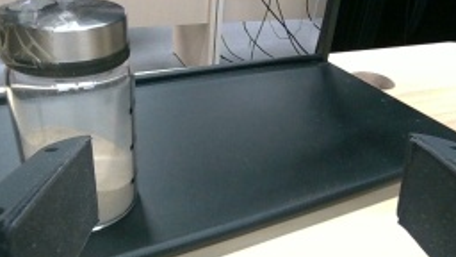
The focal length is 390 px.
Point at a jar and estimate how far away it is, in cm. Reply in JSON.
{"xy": [61, 41], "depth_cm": 14.8}
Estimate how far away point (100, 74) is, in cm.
16.4
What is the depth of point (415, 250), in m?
0.215
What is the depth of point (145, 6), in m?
1.499
